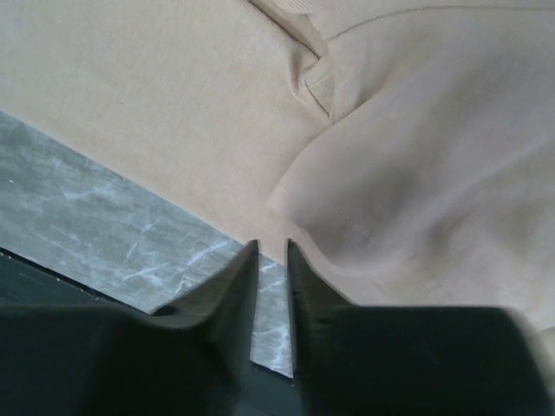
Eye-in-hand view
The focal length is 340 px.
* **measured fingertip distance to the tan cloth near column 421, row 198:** 7.7 cm
